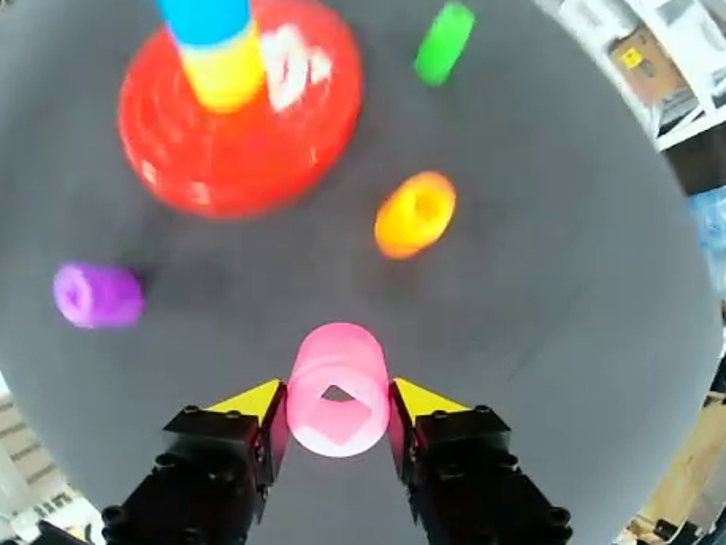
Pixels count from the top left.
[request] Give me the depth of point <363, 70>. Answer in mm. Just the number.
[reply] 211
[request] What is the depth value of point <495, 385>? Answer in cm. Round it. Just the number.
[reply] 21
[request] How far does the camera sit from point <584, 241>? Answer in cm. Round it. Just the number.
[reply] 23
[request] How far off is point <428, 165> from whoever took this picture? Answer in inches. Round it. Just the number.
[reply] 8
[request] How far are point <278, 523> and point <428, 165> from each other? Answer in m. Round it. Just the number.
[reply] 0.28
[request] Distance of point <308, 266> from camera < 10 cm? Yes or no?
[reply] No
